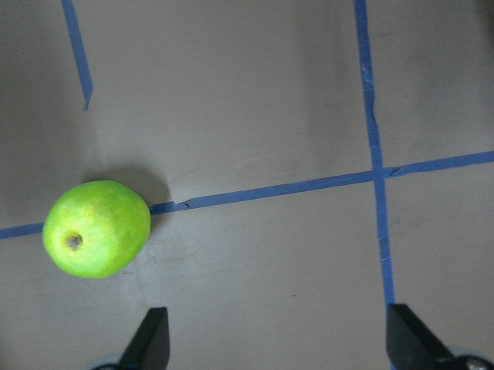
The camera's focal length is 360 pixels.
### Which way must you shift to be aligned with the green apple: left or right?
Left, I think.

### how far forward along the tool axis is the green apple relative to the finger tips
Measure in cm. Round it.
About 11cm.

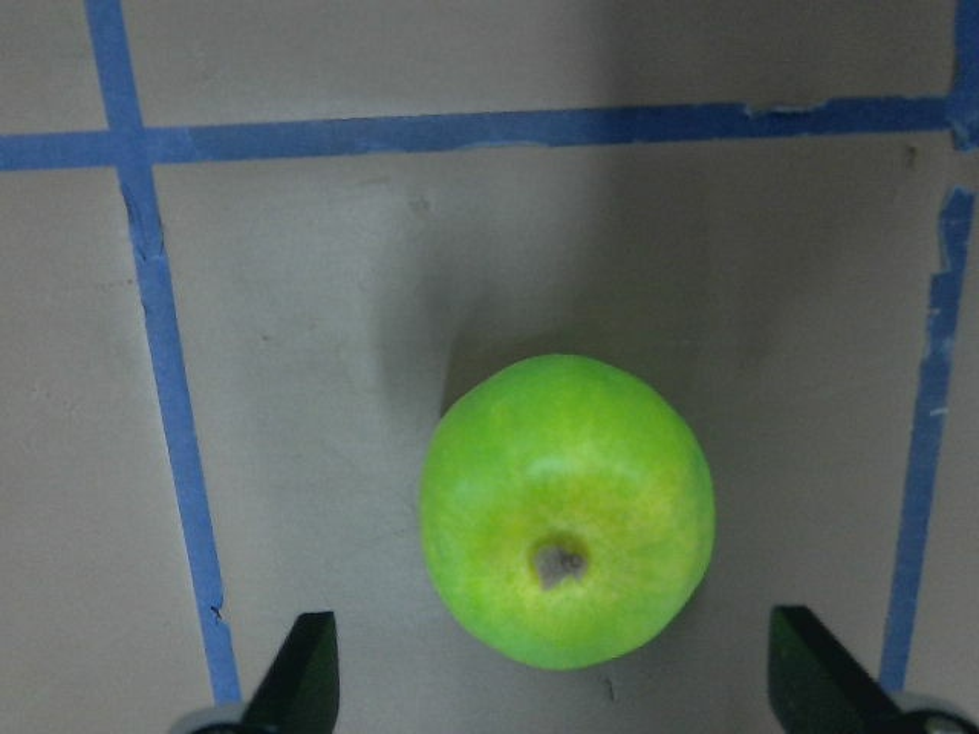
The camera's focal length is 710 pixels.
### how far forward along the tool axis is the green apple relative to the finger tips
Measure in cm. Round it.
About 1cm.

